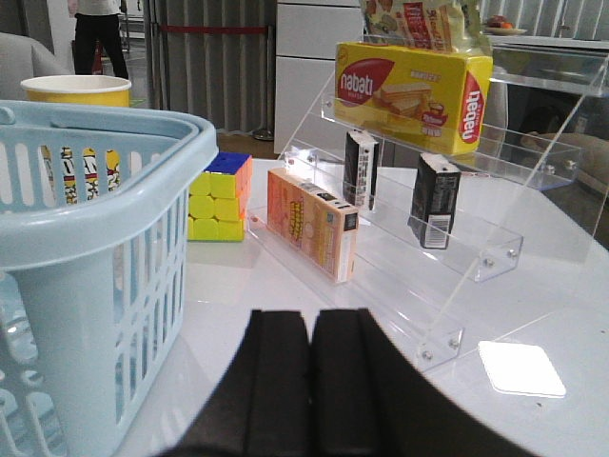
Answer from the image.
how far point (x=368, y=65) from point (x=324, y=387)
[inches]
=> About 18.5 inches.
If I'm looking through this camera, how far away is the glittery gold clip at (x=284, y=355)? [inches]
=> No glittery gold clip in view, so I can't say.
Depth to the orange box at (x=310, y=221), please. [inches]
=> 20.1 inches, roughly.
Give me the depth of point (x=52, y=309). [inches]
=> Approximately 8.5 inches.
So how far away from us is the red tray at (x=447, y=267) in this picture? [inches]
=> I can't tell, because I don't see any red tray.
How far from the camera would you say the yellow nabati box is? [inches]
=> Its depth is about 18.1 inches.
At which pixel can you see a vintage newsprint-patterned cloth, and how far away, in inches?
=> I can't find the vintage newsprint-patterned cloth in this picture.
